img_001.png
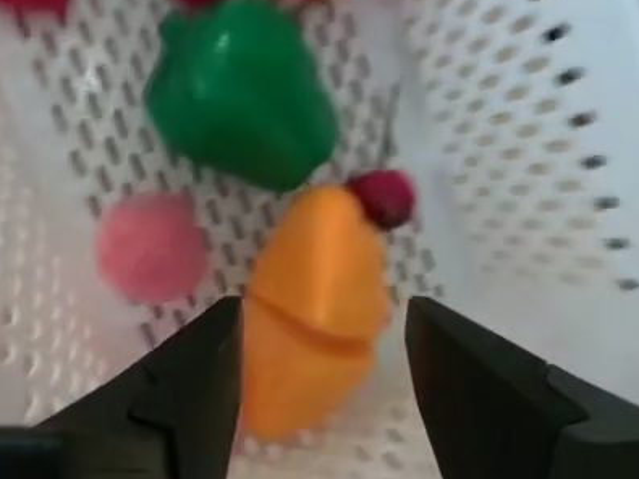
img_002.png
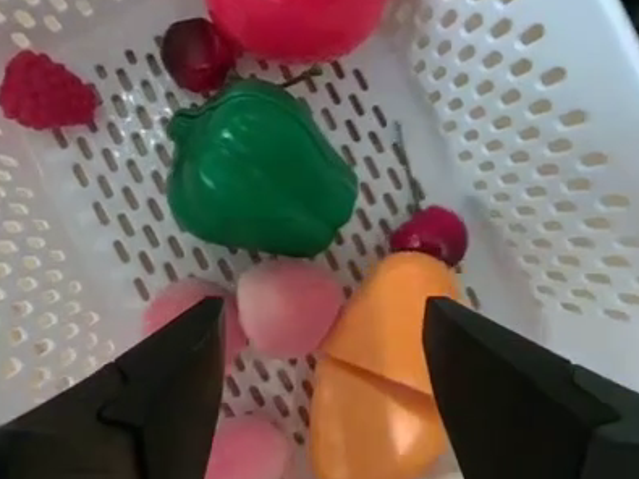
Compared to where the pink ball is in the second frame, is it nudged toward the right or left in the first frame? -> left
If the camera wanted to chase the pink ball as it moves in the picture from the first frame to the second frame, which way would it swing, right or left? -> right
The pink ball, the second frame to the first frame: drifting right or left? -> left
